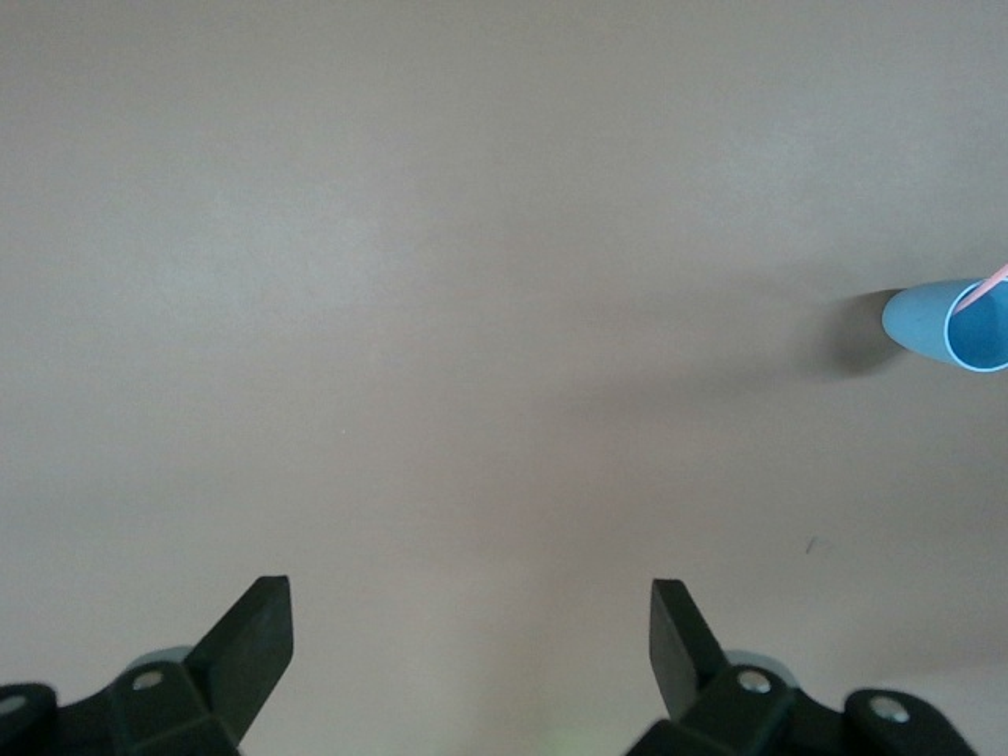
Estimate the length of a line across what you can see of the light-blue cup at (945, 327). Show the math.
Actual span ≈ 7.0 cm
Opposite edges: (945, 282), (945, 361)
Span in pixels = 361 − 282 = 79 px
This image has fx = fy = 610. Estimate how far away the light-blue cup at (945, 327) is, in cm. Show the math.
Distance = focal length × actual span / span in pixels = 610 × 7.0 / 79 = 54.1 cm
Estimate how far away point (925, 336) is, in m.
0.534
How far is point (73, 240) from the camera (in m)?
0.569
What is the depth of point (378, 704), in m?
0.662
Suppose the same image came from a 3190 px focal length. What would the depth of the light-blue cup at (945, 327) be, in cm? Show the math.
Distance = focal length × actual span / span in pixels = 3190 × 7.0 / 79 = 282.7 cm
